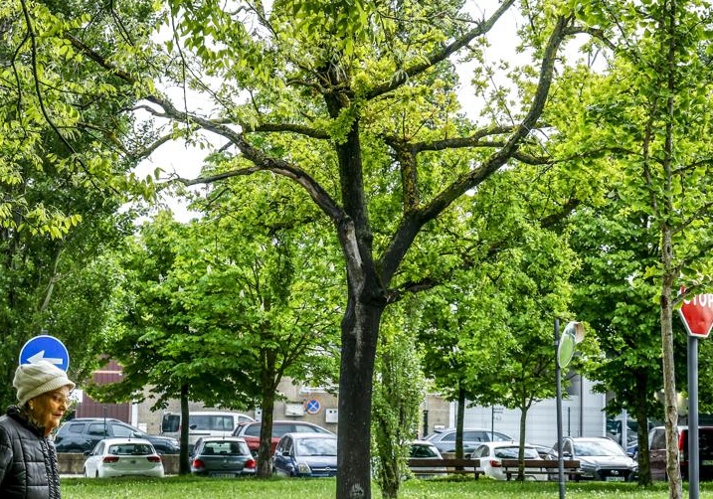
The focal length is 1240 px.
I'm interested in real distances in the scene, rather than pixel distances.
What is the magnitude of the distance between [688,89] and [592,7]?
92 centimetres

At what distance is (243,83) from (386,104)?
5113mm

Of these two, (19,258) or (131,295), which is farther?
(131,295)

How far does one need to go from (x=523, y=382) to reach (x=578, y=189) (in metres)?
21.1

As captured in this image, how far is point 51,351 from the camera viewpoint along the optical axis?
1472cm

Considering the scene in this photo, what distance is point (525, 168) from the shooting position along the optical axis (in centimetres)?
1851

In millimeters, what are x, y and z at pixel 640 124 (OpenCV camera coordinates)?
(2033, -889, 9014)

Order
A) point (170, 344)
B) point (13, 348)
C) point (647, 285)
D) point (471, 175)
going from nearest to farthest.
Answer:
1. point (471, 175)
2. point (13, 348)
3. point (647, 285)
4. point (170, 344)

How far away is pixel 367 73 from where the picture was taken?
56.1 feet

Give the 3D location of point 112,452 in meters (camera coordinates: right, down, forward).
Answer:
(-7.03, 5.86, 35.27)

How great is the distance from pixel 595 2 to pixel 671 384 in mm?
2802

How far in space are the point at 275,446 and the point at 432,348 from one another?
6.95m

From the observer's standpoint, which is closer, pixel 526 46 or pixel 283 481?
pixel 526 46

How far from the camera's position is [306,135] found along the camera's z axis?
719 inches

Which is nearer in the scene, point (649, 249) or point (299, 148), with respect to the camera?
point (299, 148)

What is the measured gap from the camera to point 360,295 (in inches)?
691

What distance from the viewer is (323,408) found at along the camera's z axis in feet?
229

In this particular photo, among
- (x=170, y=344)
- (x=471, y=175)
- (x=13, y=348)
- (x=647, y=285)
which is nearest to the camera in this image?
(x=471, y=175)

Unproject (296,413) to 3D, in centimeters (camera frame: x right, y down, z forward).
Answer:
(-334, 916, 6891)

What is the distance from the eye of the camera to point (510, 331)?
35222mm

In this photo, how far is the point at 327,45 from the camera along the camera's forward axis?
16599mm

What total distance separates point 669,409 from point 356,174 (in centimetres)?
998

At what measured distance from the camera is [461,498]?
25451 millimetres
